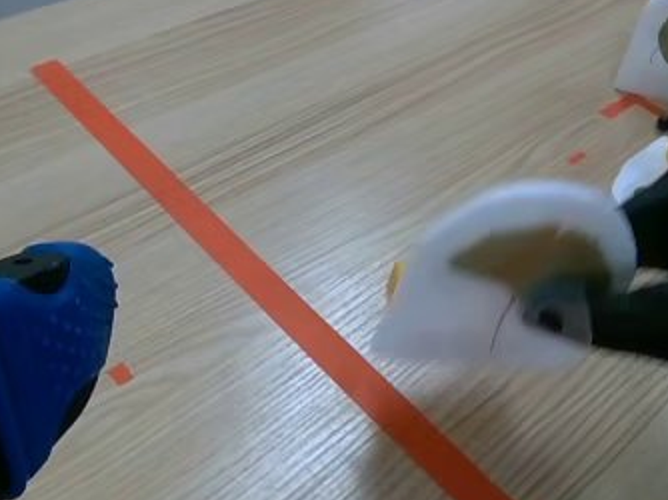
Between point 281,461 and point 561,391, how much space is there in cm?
13.8

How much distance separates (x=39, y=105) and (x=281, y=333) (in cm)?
22.6

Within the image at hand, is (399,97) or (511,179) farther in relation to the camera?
(399,97)

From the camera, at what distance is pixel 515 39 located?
59.0cm

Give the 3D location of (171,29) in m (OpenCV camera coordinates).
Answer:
(-0.114, -0.155, 0.557)

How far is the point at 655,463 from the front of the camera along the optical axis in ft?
1.153

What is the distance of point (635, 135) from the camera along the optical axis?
0.520 metres

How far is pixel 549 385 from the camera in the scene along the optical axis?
0.376 meters

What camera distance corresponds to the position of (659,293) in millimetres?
267

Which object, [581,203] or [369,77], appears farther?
[369,77]

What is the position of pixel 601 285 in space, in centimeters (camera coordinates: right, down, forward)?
(9.5, 1.2, 27.6)

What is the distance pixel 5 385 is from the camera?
0.307 feet

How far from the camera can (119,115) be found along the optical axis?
488mm

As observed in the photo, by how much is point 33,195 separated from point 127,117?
82mm

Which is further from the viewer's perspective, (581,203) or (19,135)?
(19,135)

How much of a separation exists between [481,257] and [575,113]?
0.297 m

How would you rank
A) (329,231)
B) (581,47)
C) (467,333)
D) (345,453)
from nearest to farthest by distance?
(467,333) < (345,453) < (329,231) < (581,47)

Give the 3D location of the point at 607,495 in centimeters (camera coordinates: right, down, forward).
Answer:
(12.0, 10.7, 33.9)

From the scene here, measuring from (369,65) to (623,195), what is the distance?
0.638 ft

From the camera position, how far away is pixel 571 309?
0.274 m

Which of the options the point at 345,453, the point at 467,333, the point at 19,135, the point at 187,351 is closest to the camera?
the point at 467,333

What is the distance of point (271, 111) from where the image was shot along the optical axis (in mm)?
504

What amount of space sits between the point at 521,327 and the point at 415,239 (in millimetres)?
151
